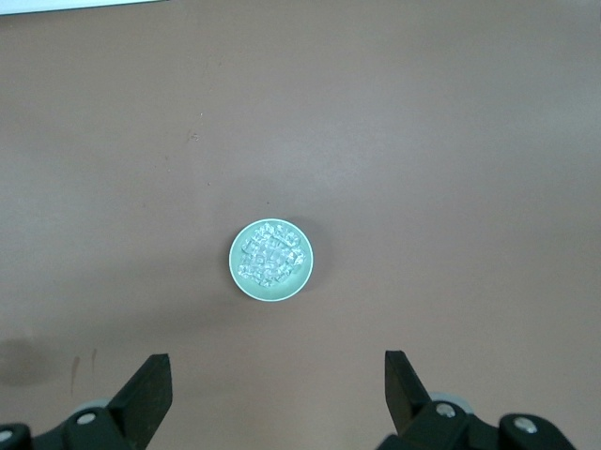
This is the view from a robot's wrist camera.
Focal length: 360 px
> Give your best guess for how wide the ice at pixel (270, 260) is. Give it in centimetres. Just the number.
10.0
